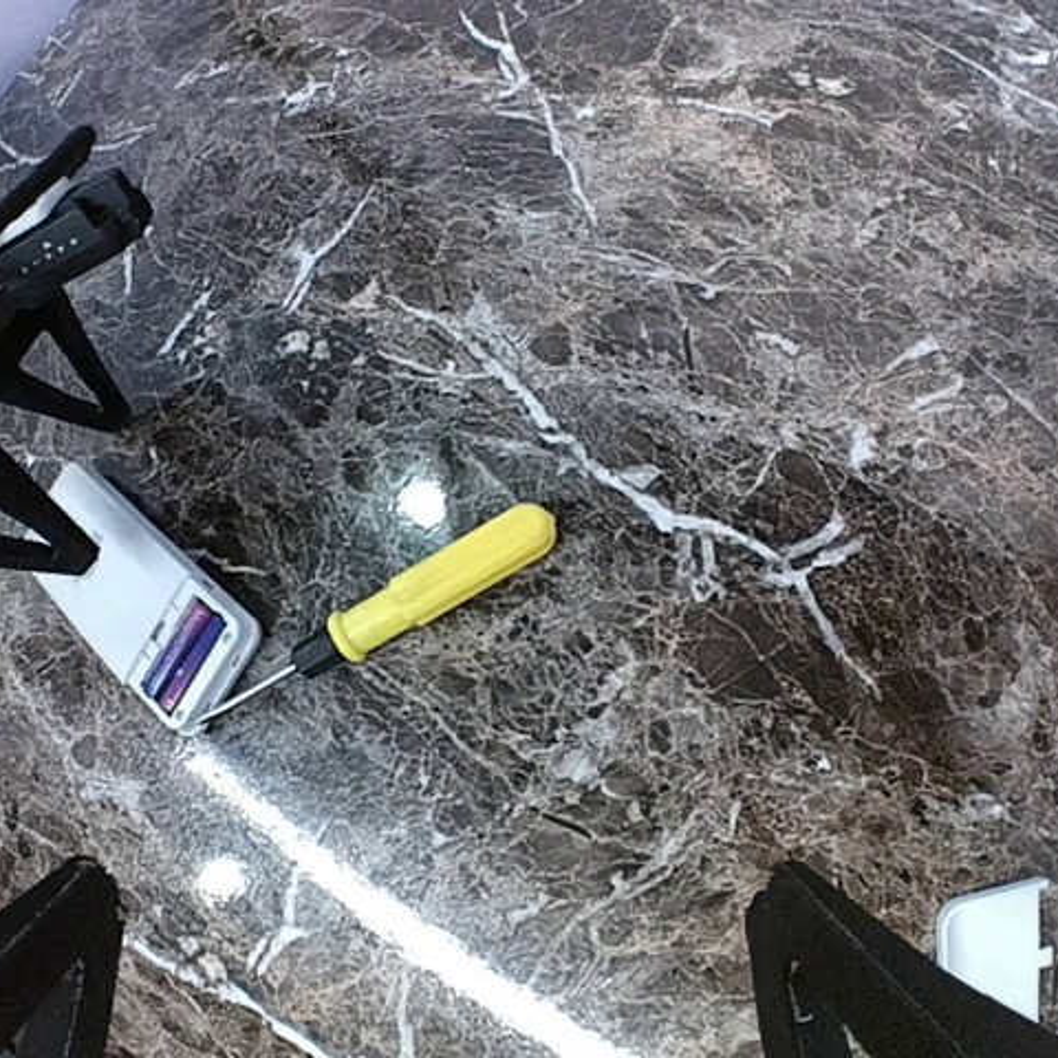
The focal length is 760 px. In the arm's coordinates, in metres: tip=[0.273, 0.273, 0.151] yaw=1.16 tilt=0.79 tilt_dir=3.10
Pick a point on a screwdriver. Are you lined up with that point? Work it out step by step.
Screwdriver: at (512, 541)
Where the gripper would land if it went straight down: (597, 815)
Error right in the image ≈ -0.021 m
Error up in the image ≈ 0.087 m
Image right, in the arm's axes = (cos(yaw), sin(yaw)) = (cos(1.16), sin(1.16)) = (0.399, 0.917)
Image up, in the arm's axes = (-sin(yaw), cos(yaw)) = (-0.917, 0.399)
Move = error right × image right + error up × image up = -0.021 × (0.399, 0.917) + 0.087 × (-0.917, 0.399) = (-0.088, 0.015) m
Goal = tip + move = (0.273, 0.273) + (-0.088, 0.015) = (0.185, 0.288) m
Distance to move = √((-0.088)² + 0.015²) = 0.089 m
Lined up (within 0.02 m)? 0.089 ≥ 0.02, so no
